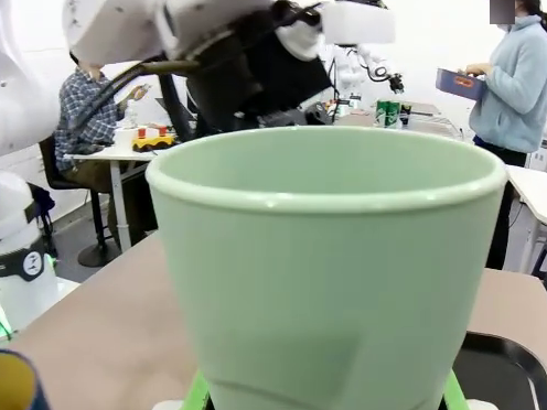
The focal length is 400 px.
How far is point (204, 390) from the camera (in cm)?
10.7
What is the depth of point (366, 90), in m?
3.435
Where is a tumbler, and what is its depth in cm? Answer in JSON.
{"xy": [331, 305], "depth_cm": 6.2}
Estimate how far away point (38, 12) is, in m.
1.893
